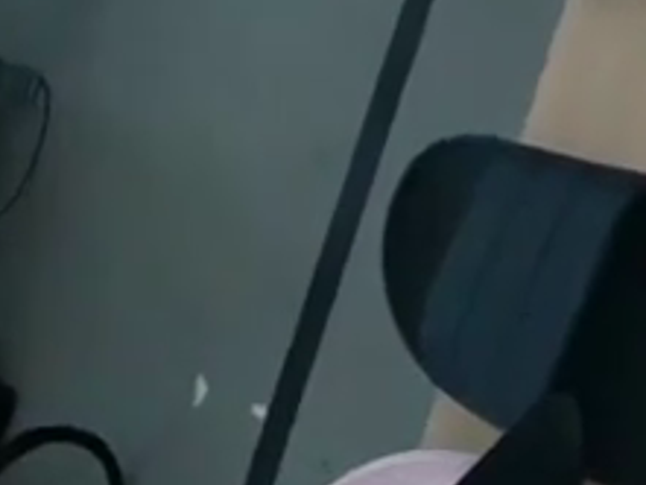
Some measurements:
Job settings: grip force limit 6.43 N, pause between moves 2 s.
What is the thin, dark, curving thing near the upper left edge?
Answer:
It looks like a cable
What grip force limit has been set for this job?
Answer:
6.43 N
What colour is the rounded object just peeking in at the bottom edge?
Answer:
Pale pink
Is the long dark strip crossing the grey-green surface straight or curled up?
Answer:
It is straight.
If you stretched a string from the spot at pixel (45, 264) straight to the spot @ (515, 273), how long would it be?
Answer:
2.2 m
